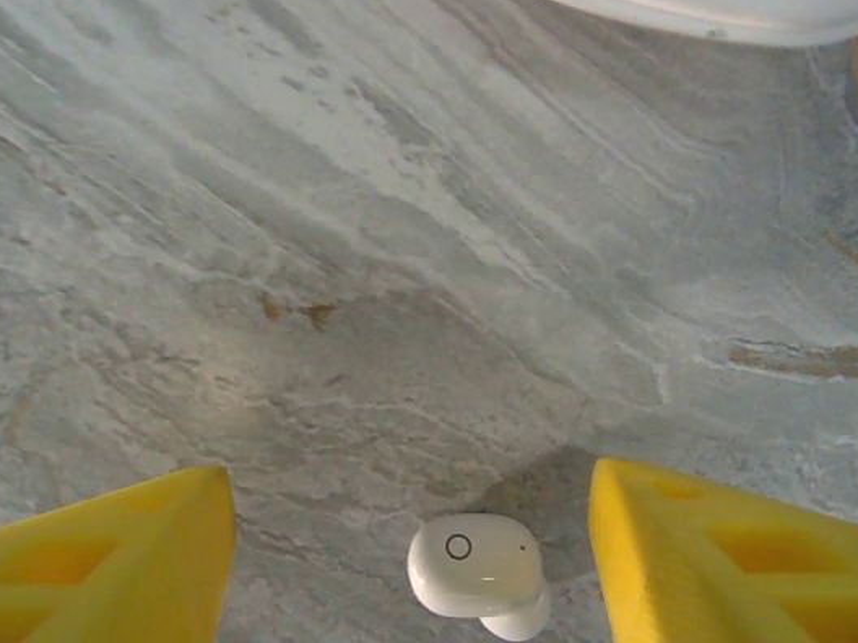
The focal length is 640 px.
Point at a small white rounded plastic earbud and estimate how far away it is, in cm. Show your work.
Pixel: (473, 562)
Edge pixels: (410, 578), (543, 578)
Apparent size = 543 - 410 = 133 px
Actual size ≈ 2.2 cm
Depth = focal length * actual size / apparent size = 640 * 2.2 / 133 = 10.6 cm
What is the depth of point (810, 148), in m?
0.091
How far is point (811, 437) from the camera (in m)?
0.104
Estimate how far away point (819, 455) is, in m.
0.105
